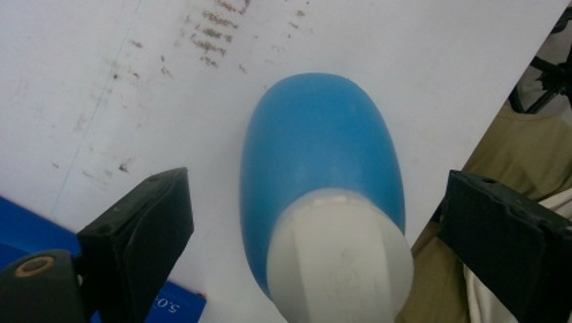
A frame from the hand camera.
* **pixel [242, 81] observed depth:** 238mm.
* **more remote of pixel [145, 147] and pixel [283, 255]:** Pixel [145, 147].
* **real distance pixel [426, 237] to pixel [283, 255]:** 433mm.
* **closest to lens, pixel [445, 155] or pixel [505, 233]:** Pixel [505, 233].
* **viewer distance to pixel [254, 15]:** 230mm.
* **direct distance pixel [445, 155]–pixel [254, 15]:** 197mm.
